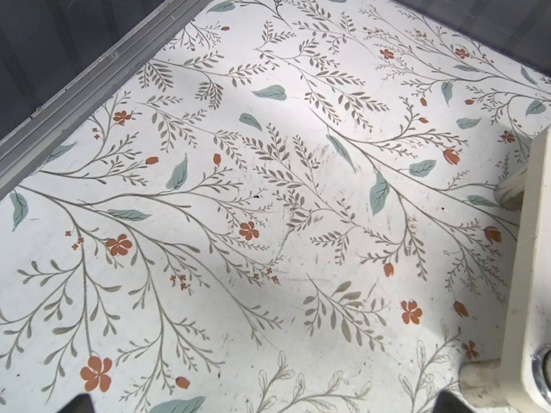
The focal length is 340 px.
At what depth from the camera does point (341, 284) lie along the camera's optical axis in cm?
24.4

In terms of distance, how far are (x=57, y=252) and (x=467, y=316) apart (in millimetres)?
288

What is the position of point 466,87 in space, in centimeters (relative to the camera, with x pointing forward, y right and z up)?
(36.6, 19.9, 11.5)

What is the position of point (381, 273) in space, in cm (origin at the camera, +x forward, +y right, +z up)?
(25.3, 7.8, -4.7)

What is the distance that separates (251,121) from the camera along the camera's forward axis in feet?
0.978

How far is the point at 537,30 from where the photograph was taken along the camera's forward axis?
1.358 feet

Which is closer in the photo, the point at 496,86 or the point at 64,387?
the point at 64,387

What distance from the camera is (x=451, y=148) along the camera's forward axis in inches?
12.72

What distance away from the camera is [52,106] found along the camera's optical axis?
329 mm

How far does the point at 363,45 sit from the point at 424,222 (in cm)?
19.6

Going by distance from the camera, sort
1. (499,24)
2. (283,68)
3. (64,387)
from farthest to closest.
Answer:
(499,24) > (283,68) > (64,387)

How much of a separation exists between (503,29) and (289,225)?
14.94 inches

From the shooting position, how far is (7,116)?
0.981 feet

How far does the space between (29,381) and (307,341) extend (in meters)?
0.165

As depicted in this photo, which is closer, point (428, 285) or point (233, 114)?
point (428, 285)

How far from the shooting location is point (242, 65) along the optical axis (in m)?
0.327

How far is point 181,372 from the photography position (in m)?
0.201

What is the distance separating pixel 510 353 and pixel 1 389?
0.278 meters

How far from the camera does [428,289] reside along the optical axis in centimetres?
25.4

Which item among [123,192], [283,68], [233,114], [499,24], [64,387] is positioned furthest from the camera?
[499,24]

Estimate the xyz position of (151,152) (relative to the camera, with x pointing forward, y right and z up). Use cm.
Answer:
(26.6, -9.8, 3.9)

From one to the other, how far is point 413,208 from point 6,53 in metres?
0.355

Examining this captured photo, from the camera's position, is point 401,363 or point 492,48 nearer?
point 401,363
